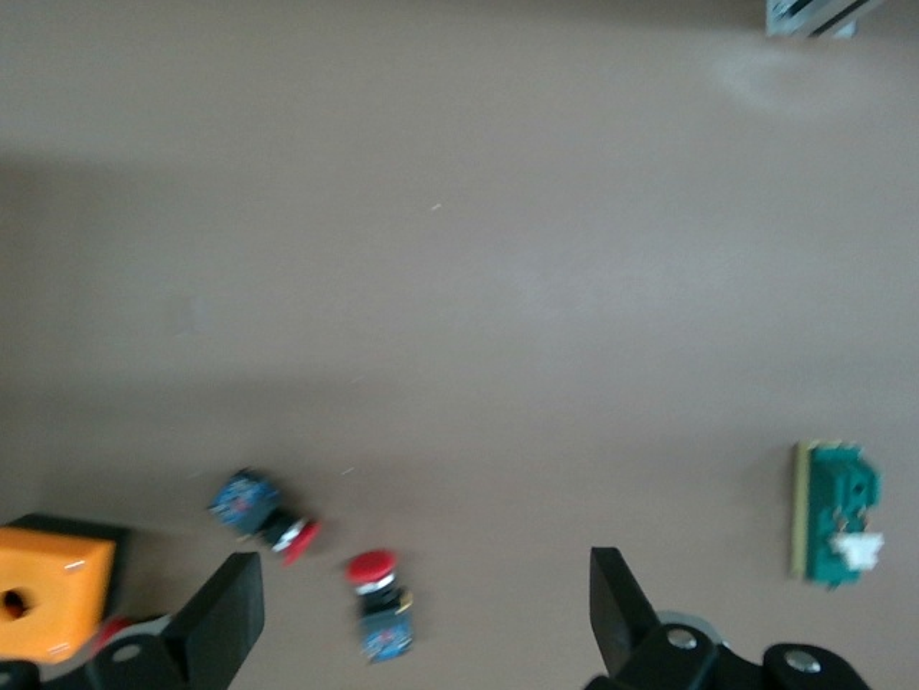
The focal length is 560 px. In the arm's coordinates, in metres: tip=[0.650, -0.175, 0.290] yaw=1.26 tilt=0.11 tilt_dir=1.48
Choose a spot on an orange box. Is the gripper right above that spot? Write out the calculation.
Orange box: at (52, 587)
Going straight down, the gripper lands at: (414, 405)
Error right in the image ≈ -0.247 m
Error up in the image ≈ -0.105 m
Image right, in the arm's axes = (cos(yaw), sin(yaw)) = (cos(1.26), sin(1.26)) = (0.306, 0.952)
Image up, in the arm's axes = (-sin(yaw), cos(yaw)) = (-0.952, 0.306)
Move = error right · image right + error up · image up = -0.247 · (0.306, 0.952) + (-0.105) · (-0.952, 0.306) = (0.024, -0.267) m
New position = tip + move = (0.650, -0.175) + (0.024, -0.267) = (0.674, -0.442) m
Distance to move = √(0.024² + (-0.267)²) = 0.268 m
Lined up (within 0.02 m)? 0.268 ≥ 0.02, so no
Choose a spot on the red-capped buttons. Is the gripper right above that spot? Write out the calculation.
Red-capped buttons: at (376, 595)
Going straight down, the gripper lands at: (414, 405)
Error right in the image ≈ -0.033 m
Error up in the image ≈ -0.145 m
Image right, in the arm's axes = (cos(yaw), sin(yaw)) = (cos(1.26), sin(1.26)) = (0.306, 0.952)
Image up, in the arm's axes = (-sin(yaw), cos(yaw)) = (-0.952, 0.306)
Move = error right · image right + error up · image up = -0.033 · (0.306, 0.952) + (-0.145) · (-0.952, 0.306) = (0.128, -0.076) m
New position = tip + move = (0.650, -0.175) + (0.128, -0.076) = (0.778, -0.251) m
Distance to move = √(0.128² + (-0.076)²) = 0.149 m
Lined up (within 0.02 m)? 0.149 ≥ 0.02, so no
